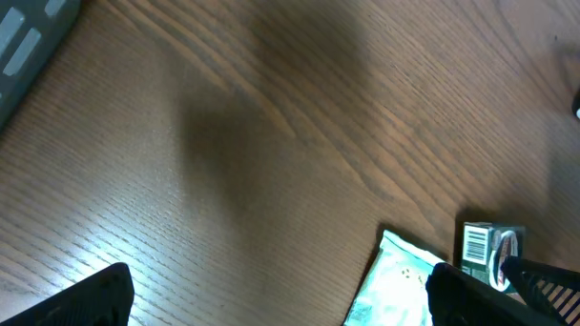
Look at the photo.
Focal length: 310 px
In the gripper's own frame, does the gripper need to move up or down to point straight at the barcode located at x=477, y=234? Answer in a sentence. For pointing at the barcode located at x=477, y=234, the required vertical shift in gripper coordinates is down.
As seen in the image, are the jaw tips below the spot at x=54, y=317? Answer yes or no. No.
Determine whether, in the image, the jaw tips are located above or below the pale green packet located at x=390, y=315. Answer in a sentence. The jaw tips appear above the pale green packet located at x=390, y=315 in the image.
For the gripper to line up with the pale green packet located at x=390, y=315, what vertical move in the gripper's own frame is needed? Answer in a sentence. From the hand camera's perspective, the pale green packet located at x=390, y=315 is offset from the gripper centerline by 0.134 metres down.
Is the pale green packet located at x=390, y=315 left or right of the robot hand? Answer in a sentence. Measured against the claw, the pale green packet located at x=390, y=315 lies right.
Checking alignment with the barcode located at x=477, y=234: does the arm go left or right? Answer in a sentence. From the hand's current position, the barcode located at x=477, y=234 is to the right.
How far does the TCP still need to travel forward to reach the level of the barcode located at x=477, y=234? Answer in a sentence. The approach depth from the fingertips to the barcode located at x=477, y=234 is about 0.151 metres.
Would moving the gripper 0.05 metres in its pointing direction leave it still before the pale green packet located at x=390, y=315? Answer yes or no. yes
